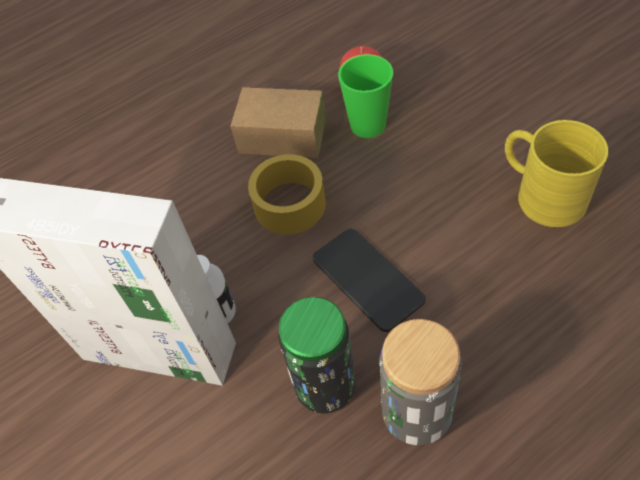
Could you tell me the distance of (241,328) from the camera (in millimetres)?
816

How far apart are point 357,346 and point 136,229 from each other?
327 mm

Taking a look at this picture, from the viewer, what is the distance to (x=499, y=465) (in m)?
0.700

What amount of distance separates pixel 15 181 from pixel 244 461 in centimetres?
36.6

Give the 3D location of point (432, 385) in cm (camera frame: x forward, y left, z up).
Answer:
(59.5, -9.8, -12.7)

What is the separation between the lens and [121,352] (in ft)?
2.495

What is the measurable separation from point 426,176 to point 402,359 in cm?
37.1

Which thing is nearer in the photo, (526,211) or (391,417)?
(391,417)

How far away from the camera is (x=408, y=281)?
82.2 centimetres

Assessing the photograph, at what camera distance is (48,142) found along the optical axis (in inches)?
40.25

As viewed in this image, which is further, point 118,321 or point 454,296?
point 454,296

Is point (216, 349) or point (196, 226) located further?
point (196, 226)

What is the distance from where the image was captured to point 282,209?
0.850m

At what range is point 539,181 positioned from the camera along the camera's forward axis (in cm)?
80.6

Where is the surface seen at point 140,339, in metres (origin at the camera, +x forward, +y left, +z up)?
(0.713, 0.188, -0.104)

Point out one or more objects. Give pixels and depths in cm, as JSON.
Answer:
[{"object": "phone", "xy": [369, 280], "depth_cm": 82.8}]

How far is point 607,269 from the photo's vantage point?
2.675ft

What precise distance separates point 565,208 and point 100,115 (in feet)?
2.255
